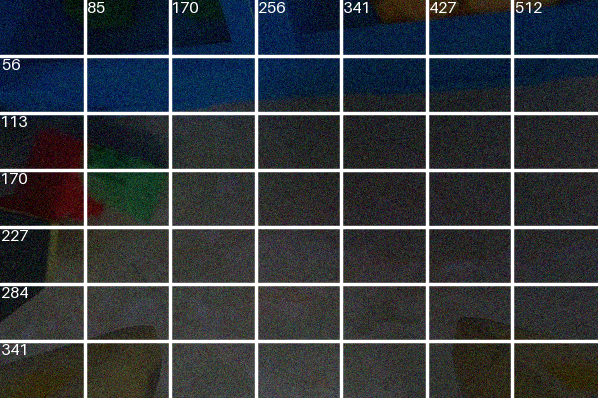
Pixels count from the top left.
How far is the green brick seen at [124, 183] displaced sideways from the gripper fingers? 89mm to the left
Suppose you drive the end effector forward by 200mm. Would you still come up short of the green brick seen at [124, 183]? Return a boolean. False
